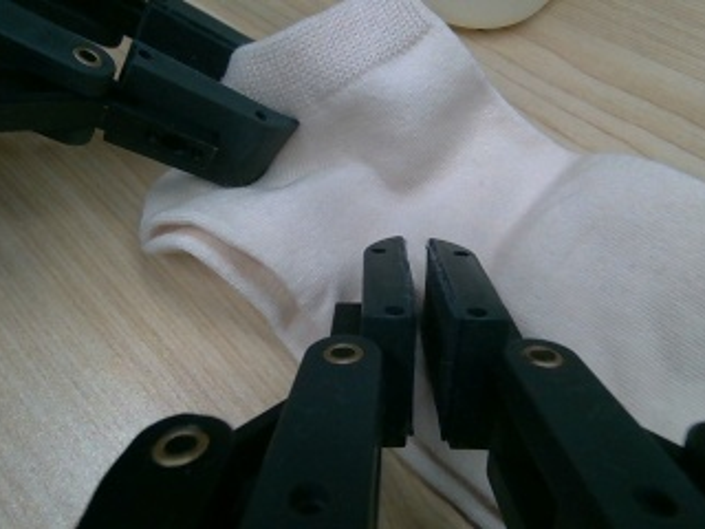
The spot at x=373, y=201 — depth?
109 millimeters.
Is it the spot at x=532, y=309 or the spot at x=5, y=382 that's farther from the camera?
The spot at x=5, y=382.
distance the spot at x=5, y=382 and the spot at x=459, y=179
116 millimeters.
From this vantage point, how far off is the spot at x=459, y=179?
114 millimeters.
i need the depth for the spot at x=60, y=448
105 millimeters.
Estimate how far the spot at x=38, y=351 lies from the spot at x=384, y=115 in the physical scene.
98 millimeters.
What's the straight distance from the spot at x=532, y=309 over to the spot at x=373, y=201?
42 millimeters.
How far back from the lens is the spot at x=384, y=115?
102 millimeters.
